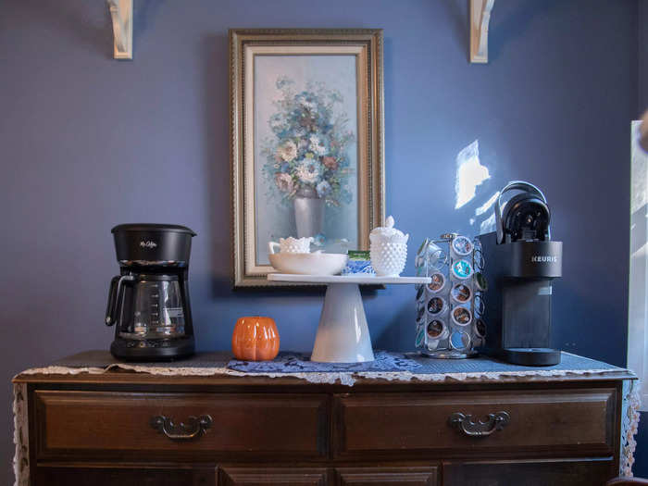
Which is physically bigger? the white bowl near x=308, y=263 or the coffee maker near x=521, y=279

the coffee maker

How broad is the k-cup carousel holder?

0.16 m

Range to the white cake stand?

1.46 m

